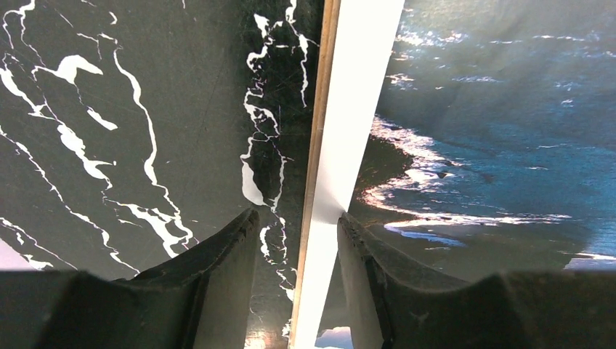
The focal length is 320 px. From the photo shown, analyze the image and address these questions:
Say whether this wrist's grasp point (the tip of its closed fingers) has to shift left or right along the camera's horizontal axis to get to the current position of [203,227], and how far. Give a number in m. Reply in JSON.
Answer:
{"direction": "left", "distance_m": 0.049}

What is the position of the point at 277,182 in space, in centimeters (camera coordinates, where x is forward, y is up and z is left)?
(13.9, -0.2, 1.1)

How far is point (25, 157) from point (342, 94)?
136 millimetres

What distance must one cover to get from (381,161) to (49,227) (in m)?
0.175

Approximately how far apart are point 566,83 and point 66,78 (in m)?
0.169

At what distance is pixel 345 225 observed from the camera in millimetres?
120

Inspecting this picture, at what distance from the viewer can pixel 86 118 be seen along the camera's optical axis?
0.119m

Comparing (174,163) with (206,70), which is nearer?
(206,70)

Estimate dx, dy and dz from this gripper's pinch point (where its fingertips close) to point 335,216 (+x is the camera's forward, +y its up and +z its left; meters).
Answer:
(0.001, -0.001, -0.018)

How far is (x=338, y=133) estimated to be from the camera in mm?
117

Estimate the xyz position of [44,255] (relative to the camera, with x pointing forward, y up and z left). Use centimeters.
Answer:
(18.5, -4.6, 15.3)

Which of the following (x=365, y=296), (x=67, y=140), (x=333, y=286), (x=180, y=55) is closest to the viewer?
(x=365, y=296)

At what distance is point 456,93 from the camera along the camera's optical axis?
10.4 cm

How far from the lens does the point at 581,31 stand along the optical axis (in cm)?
9.2

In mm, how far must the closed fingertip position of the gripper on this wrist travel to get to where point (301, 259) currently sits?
39

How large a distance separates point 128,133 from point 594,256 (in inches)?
9.26

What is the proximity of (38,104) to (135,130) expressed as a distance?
34mm

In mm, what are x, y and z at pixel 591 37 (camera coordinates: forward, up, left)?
(93, 42, -86)

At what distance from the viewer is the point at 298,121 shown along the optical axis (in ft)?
0.386

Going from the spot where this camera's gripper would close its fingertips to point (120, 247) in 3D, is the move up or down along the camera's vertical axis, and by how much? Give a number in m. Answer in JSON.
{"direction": "down", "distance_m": 0.022}

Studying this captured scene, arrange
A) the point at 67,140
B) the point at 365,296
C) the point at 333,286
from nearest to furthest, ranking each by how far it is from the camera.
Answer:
the point at 365,296
the point at 67,140
the point at 333,286

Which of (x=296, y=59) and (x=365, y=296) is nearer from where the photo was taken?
(x=365, y=296)

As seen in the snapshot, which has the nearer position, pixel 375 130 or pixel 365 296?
pixel 365 296

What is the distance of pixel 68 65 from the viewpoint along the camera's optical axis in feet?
0.345

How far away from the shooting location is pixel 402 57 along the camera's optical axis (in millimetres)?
97

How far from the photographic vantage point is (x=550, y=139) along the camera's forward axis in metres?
0.116

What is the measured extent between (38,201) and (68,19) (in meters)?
0.100
